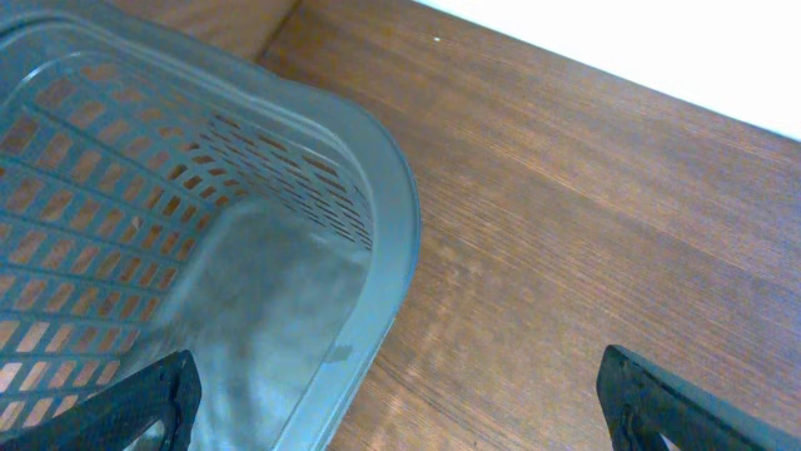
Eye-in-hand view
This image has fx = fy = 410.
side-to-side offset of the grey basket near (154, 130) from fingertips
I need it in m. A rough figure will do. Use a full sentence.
Measured left/right from the fingertips, the grey basket near (154, 130) sits 0.20 metres to the left.

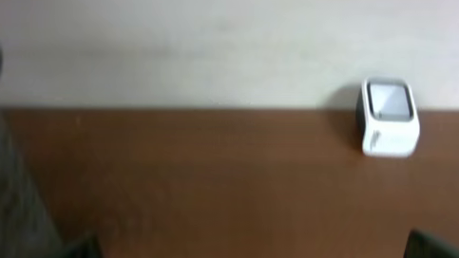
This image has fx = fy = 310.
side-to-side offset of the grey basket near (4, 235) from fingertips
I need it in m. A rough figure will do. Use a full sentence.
Measured left/right from the fingertips, the grey basket near (4, 235) sits 0.21 metres to the left.

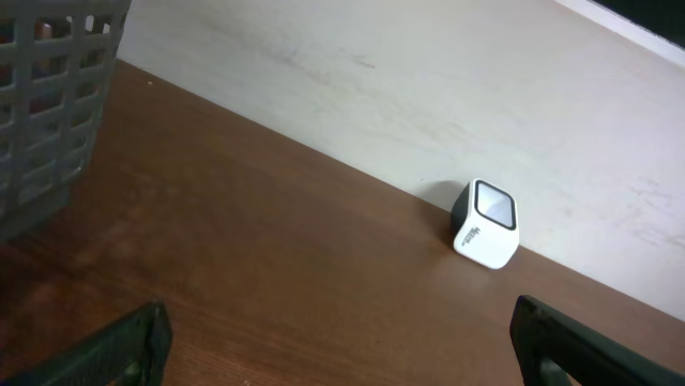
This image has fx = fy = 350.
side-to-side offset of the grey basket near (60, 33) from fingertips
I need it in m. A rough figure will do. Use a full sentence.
Measured left/right from the fingertips, the grey basket near (60, 33) sits 0.16 metres to the left.

